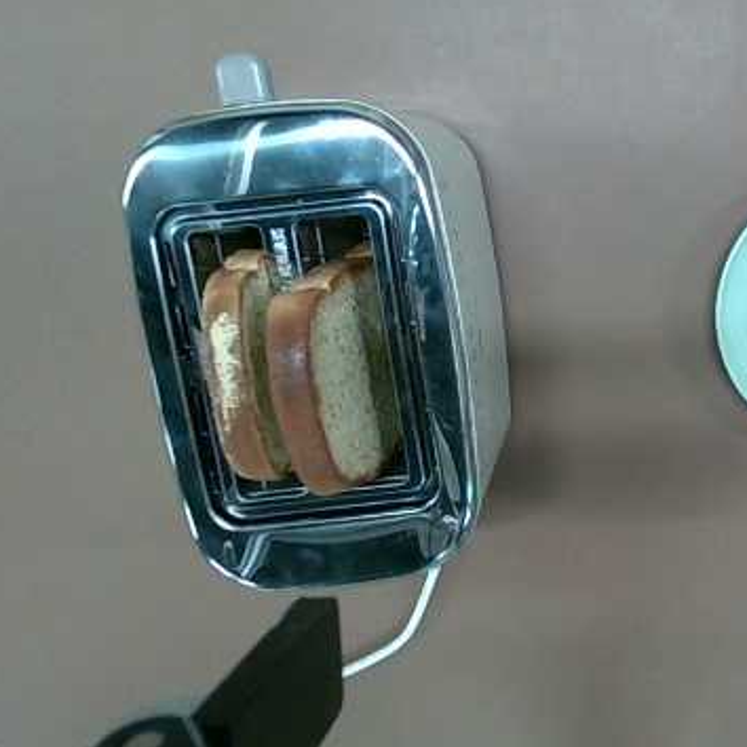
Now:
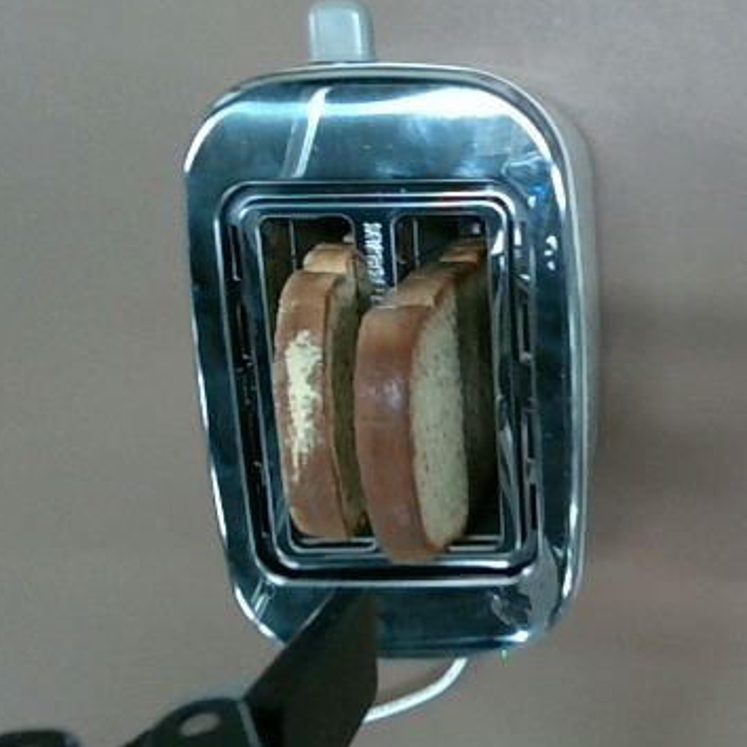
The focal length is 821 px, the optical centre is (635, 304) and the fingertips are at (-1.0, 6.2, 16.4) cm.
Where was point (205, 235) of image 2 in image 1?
[144, 251]
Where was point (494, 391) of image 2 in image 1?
[391, 356]
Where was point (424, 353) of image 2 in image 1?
[322, 325]
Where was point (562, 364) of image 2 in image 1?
[441, 328]
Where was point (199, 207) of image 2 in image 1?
[137, 229]
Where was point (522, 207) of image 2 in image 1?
[395, 205]
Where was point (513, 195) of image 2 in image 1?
[387, 196]
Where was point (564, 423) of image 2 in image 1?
[448, 375]
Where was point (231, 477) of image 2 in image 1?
[184, 445]
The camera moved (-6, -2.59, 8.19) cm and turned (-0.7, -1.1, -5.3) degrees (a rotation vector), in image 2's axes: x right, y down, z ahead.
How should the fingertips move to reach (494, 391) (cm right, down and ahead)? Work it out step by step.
Same point in image 1: (391, 356)
Lens distortion: small
With the camera's turn undone = (391, 356) rotated by (0.7, 1.1, 5.3) degrees = (405, 324)
Parallax in x = 405 − 494 = -89 px
Pixels from centre = 405 − 635 = -230 px
Depth = (focal length × move right − pixels from centre × move ahead) ÷ parallax = (821 × (-6) − (-230) × 8.19) ÷ (-89) = (-4926 − (-1883.7)) ÷ (-89) = -3042.3 ÷ (-89) = 34.2 cm
Right of the camera = (x − centre x) × depth ÷ focal length = (494 − 635) × 34.2 ÷ 821 = -5.9 cm
Down from the camera = (y − centre y) × depth ÷ focal length = (391 − 304) × 34.2 ÷ 821 = 3.6 cm
From the fingertips = (right, down, depth) − fingertips = (-5.9, 3.6, 34.2) − (-1.0, 6.2, 16.4) = (-4.9, -2.6, 17.8) cm
Between the fingers? no
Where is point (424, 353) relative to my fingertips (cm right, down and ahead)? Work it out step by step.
Same point in image 1: (322, 325)
Lens distortion: small
With the camera's turn undone = (322, 325) rotated by (0.7, 1.1, 5.3) degrees = (340, 287)
Parallax in x = 340 − 424 = -84 px
Pixels from centre = 340 − 635 = -295 px
Depth = (focal length × move right − pixels from centre × move ahead) ÷ parallax = (821 × (-6) − (-295) × 8.19) ÷ (-84) = (-4926 − (-2416.05)) ÷ (-84) = -2509.95 ÷ (-84) = 29.9 cm
Right of the camera = (x − centre x) × depth ÷ focal length = (424 − 635) × 29.9 ÷ 821 = -7.7 cm
Down from the camera = (y − centre y) × depth ÷ focal length = (353 − 304) × 29.9 ÷ 821 = 1.8 cm
From the fingertips = (right, down, depth) − fingertips = (-7.7, 1.8, 29.9) − (-1.0, 6.2, 16.4) = (-6.7, -4.4, 13.5) cm
Between the fingers? no
